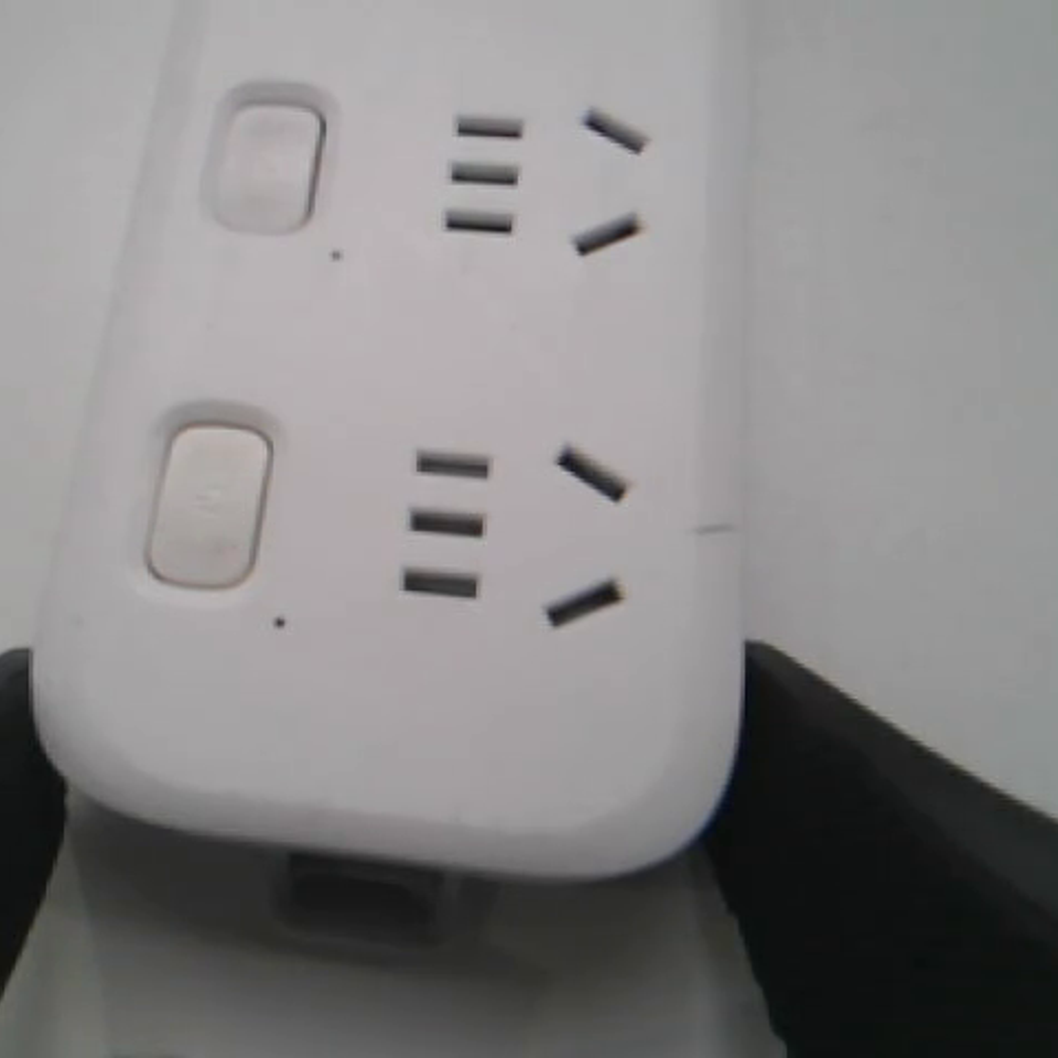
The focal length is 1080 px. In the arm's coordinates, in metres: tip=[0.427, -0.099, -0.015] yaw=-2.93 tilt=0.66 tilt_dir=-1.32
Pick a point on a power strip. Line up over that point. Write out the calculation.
Power strip: at (404, 441)
Going straight down, the gripper lands at: (392, 769)
Offset right in the picture ≈ 0.002 m
Offset up in the picture ≈ 0.027 m
Picture right, in the arm's axes = (cos(yaw), sin(yaw)) = (cos(-2.93), sin(-2.93)) = (-0.978, -0.210)
Picture up, in the arm's axes = (-sin(yaw), cos(yaw)) = (0.210, -0.978)
Move = offset right × picture right + offset up × picture up = 0.002 × (-0.978, -0.210) + 0.027 × (0.210, -0.978) = (0.004, -0.027) m
Goal = tip + move = (0.427, -0.099) + (0.004, -0.027) = (0.431, -0.126) m
Length of the move = √(0.004² + (-0.027)²) = 0.027 m
Lined up before the move (within 0.02 m)? 0.027 ≥ 0.02, so no
